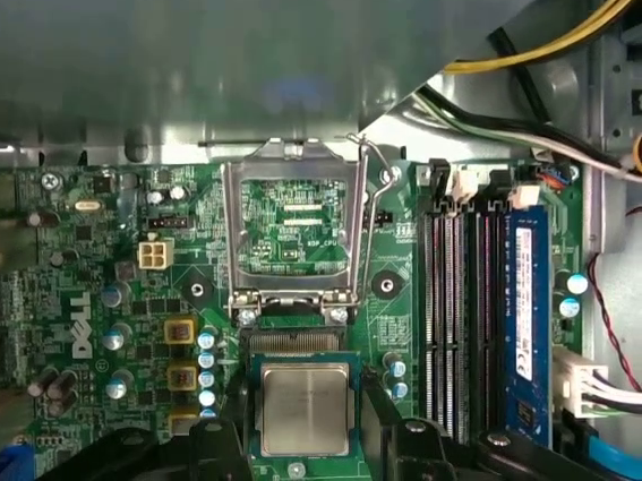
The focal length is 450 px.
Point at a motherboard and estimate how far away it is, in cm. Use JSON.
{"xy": [129, 328], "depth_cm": 17.7}
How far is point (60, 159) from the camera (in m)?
0.182
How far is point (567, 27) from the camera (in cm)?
18.8
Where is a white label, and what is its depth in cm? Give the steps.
Pixel: (524, 288)
Edge pixels: (523, 229), (525, 378)
Apparent size = sqrt((525 - 523)^2 + (378 - 229)^2) = 149 px
True size: about 5.3 cm
Distance = focal length * true size / apparent size = 450 * 5.3 / 149 = 16.0 cm
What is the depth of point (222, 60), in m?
0.075
